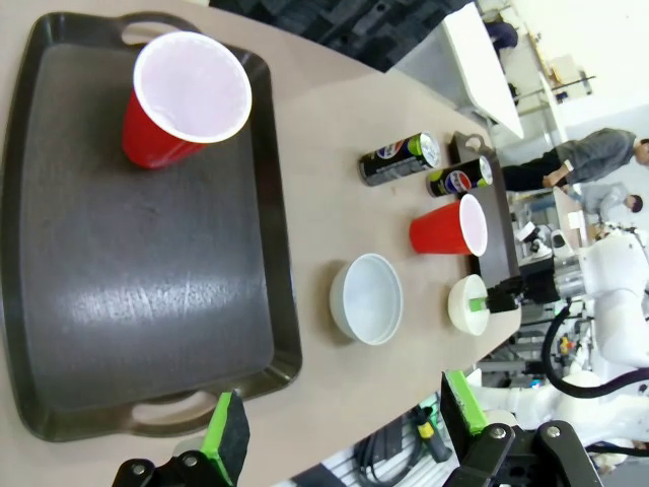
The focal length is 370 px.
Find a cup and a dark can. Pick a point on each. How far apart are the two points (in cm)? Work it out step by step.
Cup: pixel (453, 228), depth ≈ 53.2 cm
Dark can: pixel (413, 154), depth ≈ 46.2 cm
Gap across the image ≈ 12.2 cm
Depth gap = 53.2 - 46.2 = 7.0 cm
Straight-line distance = √(gap across the image² + depth gap²) = √(12.2² + 7.0²) = 14.1 cm
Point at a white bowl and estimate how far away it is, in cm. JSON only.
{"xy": [366, 298], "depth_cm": 48.8}
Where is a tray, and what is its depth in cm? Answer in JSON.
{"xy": [147, 284], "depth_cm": 30.4}
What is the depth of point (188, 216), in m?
0.34
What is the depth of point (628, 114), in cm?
306.0
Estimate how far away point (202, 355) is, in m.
0.33
